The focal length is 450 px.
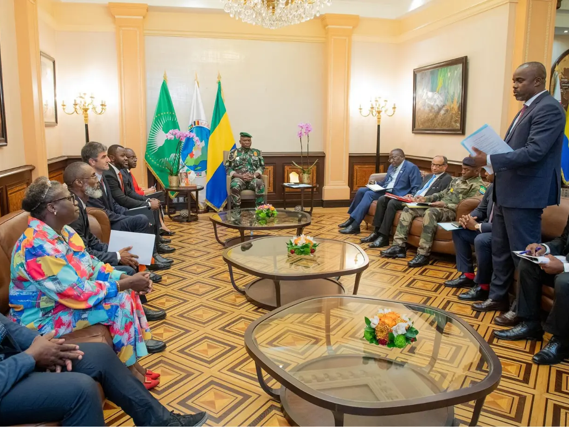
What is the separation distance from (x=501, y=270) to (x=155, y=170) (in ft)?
17.6

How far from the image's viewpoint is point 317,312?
2598mm

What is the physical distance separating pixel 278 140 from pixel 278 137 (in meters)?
0.06

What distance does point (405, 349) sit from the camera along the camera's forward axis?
228cm

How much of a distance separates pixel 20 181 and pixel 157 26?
4006mm

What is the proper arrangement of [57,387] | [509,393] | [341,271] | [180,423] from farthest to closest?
[341,271], [509,393], [180,423], [57,387]

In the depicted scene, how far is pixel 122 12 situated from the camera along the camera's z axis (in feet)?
22.4

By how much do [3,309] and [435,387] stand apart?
2.13 metres

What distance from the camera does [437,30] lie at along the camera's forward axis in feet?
22.6

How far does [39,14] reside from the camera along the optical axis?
5923 mm

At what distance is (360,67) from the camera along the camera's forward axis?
797cm

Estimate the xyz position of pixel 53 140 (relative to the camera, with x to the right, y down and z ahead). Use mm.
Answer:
(-3364, -1064, 6382)

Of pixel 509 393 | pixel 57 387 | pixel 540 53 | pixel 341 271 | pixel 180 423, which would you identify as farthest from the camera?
pixel 540 53

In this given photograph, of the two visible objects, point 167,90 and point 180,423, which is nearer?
point 180,423

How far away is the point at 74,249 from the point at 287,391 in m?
1.36

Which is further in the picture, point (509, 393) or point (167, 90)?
point (167, 90)

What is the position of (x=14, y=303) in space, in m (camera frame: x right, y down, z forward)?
(-1.27, 0.42, 2.05)

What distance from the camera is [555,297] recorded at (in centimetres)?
279

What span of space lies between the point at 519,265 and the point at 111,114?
6.27 metres

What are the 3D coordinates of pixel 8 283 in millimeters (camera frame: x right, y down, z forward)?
(-1479, 373, 2334)

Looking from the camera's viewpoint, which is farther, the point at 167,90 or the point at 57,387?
the point at 167,90

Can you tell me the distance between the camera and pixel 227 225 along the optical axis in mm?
4698

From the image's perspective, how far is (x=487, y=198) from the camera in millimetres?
4062
